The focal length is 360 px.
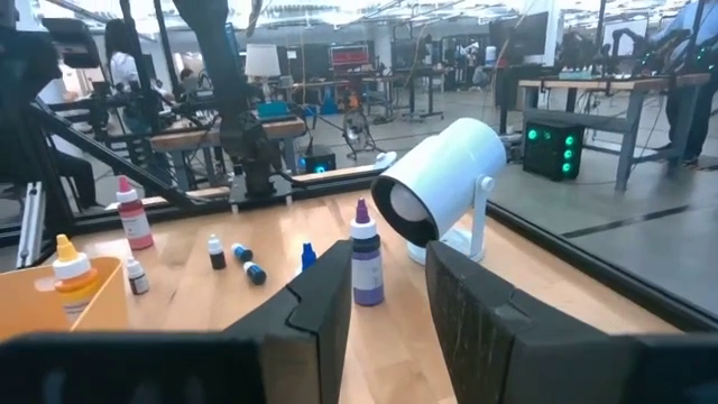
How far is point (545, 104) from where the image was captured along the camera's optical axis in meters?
3.256

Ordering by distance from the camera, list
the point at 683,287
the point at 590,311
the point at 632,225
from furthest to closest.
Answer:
1. the point at 632,225
2. the point at 683,287
3. the point at 590,311

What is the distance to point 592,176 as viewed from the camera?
285.6 cm

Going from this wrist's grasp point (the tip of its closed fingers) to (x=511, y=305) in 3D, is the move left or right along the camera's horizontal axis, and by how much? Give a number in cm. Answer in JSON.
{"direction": "right", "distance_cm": 1.7}

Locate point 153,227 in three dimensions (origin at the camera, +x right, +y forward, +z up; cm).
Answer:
(-37.8, 66.0, -4.5)

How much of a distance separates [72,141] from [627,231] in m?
2.396

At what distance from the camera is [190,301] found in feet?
1.397

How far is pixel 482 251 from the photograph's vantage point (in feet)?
1.562

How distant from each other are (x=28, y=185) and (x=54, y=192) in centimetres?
3.5

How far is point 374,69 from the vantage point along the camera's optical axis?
4.064m

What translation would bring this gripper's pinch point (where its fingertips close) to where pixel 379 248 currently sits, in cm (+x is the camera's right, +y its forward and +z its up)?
(1.0, 28.1, -3.1)

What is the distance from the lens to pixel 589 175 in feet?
9.484

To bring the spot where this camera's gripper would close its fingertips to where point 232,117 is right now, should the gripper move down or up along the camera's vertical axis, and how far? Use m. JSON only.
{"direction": "up", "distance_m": 0.173}

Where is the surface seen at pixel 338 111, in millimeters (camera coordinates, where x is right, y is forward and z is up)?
(-249, 4054, 1008)

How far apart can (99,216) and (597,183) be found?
3049 millimetres

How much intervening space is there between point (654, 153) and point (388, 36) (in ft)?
8.925

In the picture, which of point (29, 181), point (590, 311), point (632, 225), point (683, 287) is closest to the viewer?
point (590, 311)

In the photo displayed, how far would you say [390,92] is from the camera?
13.661 ft

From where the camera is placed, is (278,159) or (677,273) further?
(677,273)

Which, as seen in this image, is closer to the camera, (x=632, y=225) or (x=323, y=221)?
(x=323, y=221)

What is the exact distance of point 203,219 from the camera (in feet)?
2.229

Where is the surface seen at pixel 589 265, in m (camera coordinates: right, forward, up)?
(0.268, 0.423, -0.074)

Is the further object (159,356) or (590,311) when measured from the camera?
(590,311)

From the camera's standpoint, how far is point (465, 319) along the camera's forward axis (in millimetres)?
77

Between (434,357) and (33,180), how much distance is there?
27.72 inches

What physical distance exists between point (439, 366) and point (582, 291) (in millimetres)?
200

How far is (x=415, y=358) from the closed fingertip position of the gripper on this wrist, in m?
0.244
